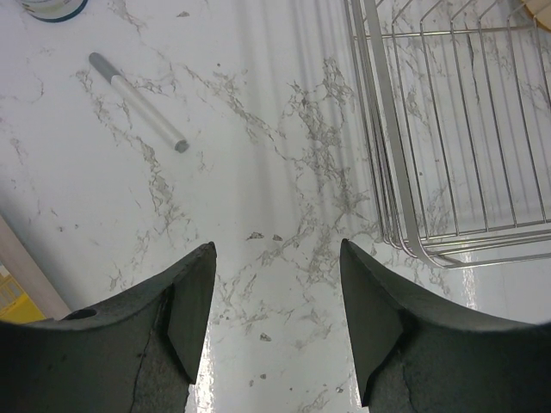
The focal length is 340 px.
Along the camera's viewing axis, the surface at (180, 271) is 106 millimetres out.
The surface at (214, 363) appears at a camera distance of 298 millimetres.
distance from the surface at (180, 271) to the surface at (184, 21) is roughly 309 millimetres
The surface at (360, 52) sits 342 millimetres from the camera.
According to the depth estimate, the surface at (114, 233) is 302 millimetres from the camera.
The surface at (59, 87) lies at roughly 311 millimetres from the camera.
